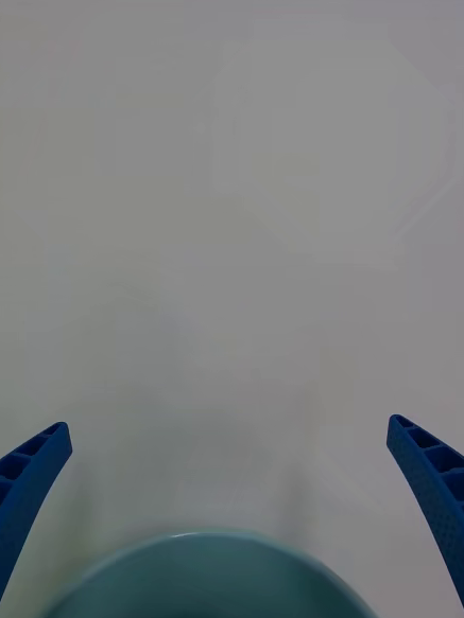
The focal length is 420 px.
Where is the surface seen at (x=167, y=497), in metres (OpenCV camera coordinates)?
(-0.034, 0.098, 0.215)

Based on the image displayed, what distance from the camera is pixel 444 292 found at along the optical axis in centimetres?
21.4

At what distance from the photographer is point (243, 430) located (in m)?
0.211

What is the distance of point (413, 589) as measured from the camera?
0.236 metres

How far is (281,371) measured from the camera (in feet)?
0.675

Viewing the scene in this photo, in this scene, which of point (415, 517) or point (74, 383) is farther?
point (415, 517)

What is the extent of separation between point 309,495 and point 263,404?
6.4 centimetres

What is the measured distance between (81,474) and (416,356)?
180 mm

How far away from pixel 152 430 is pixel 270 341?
0.071 meters

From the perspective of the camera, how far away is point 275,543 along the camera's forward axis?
212mm

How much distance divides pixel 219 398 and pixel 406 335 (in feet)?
0.331

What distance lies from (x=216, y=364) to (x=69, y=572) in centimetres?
13.7

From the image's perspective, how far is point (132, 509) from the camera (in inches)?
8.37

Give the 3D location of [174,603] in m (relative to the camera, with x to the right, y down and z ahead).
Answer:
(-0.029, 0.149, 0.207)

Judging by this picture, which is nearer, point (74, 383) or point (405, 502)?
point (74, 383)

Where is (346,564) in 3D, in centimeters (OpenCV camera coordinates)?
(6.4, 14.3, 23.0)

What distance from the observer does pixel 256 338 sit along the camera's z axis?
0.202 m

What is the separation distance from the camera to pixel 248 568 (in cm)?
21.0

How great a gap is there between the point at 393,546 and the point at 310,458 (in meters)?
0.074

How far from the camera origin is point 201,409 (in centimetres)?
20.2
